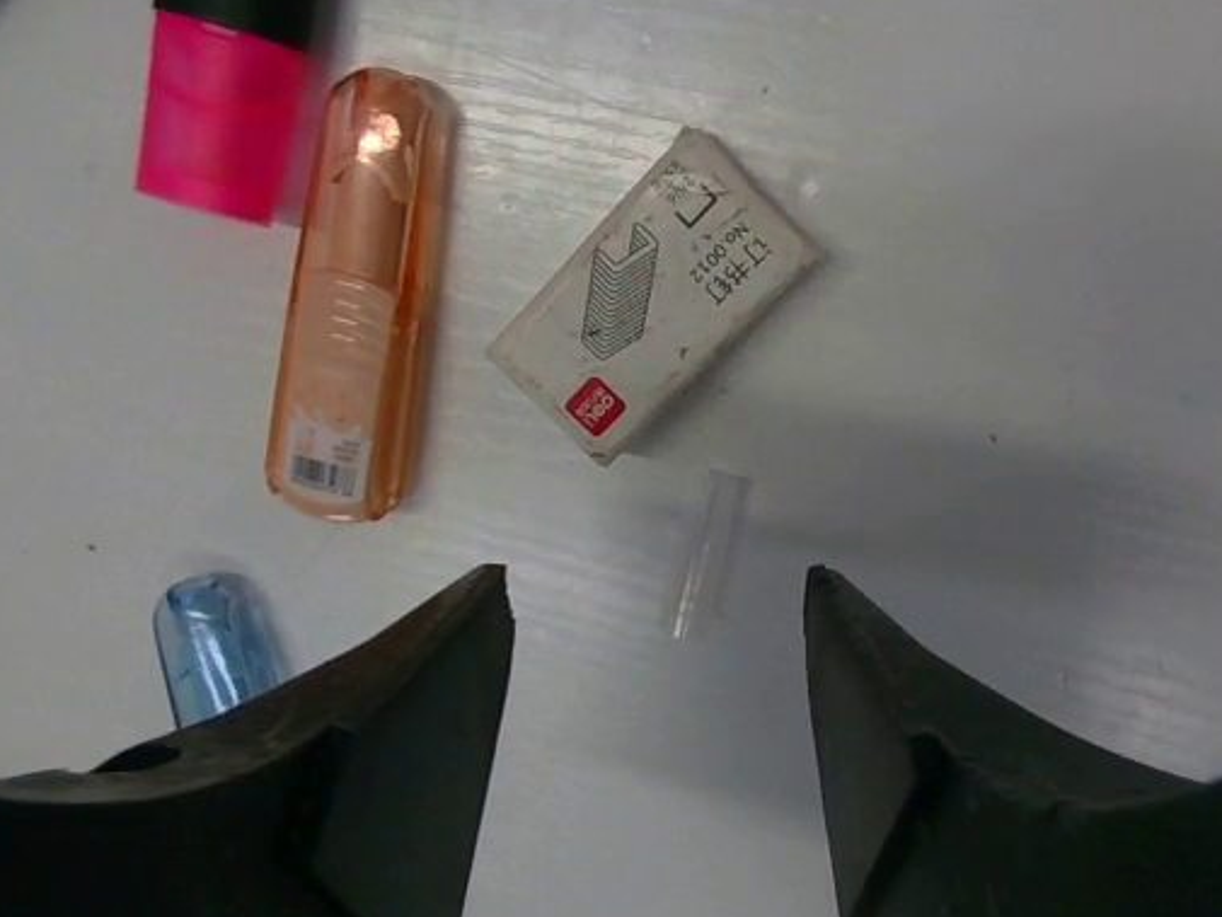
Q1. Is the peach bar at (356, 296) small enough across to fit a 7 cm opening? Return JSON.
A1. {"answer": true}

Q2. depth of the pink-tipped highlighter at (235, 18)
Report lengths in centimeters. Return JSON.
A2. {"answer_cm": 16.1}

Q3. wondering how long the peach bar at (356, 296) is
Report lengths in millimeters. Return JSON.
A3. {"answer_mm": 83}

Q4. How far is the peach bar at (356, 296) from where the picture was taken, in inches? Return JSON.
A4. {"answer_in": 6.8}

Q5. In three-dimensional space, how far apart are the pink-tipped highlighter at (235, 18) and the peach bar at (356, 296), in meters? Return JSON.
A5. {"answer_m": 0.050}

